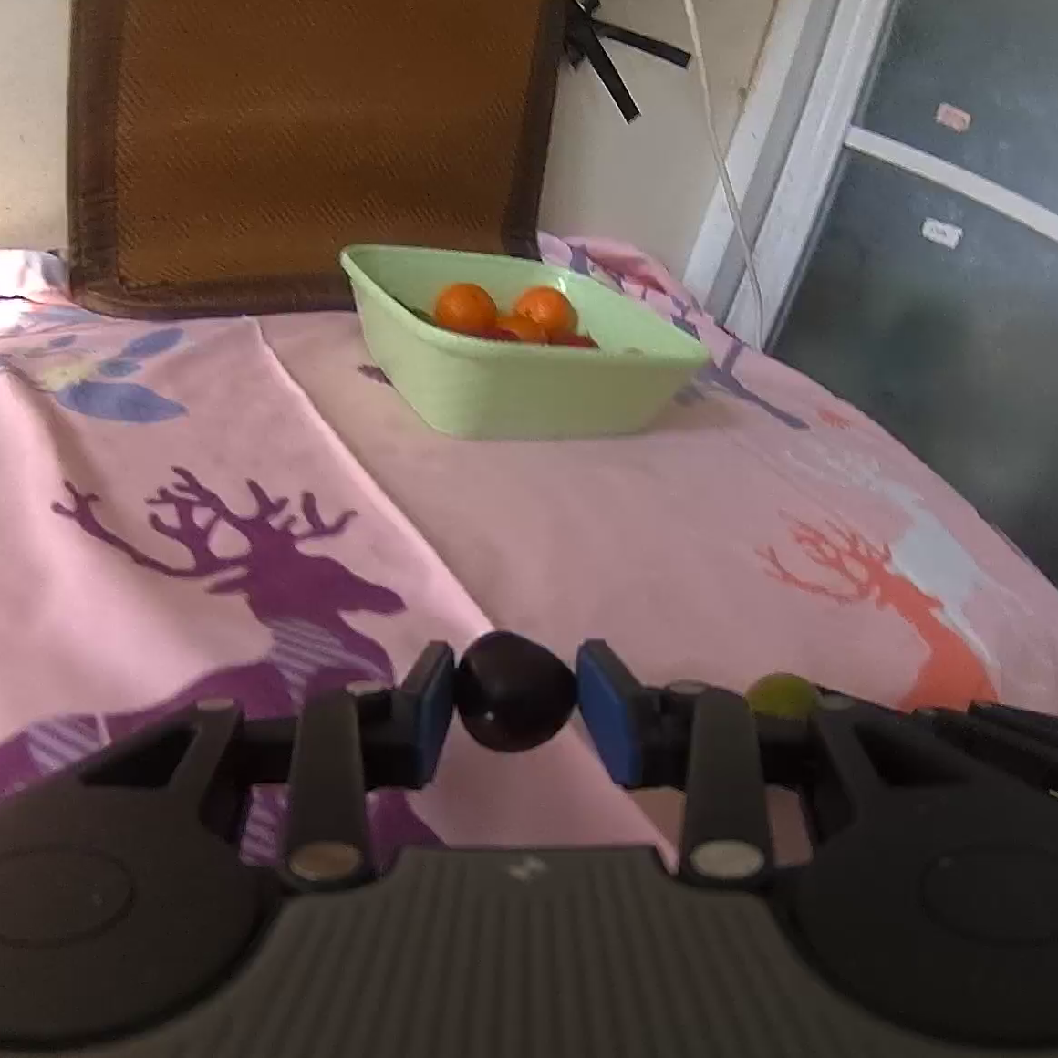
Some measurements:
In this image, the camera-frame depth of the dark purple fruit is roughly 141 mm.
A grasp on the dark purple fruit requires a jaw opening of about 27 mm.
